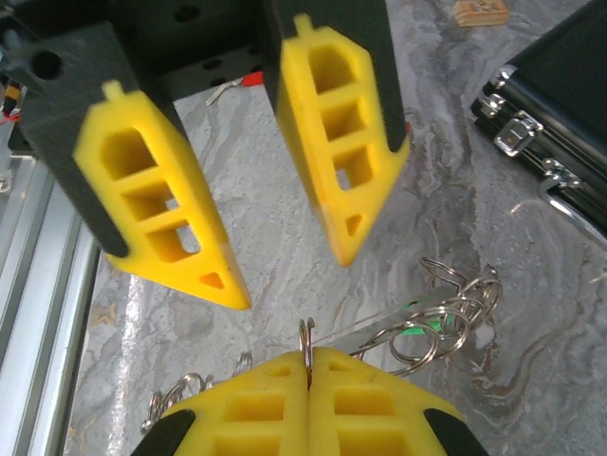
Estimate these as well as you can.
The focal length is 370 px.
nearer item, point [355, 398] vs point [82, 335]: point [355, 398]
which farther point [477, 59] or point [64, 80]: point [477, 59]
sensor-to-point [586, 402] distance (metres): 0.27
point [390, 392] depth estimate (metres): 0.07
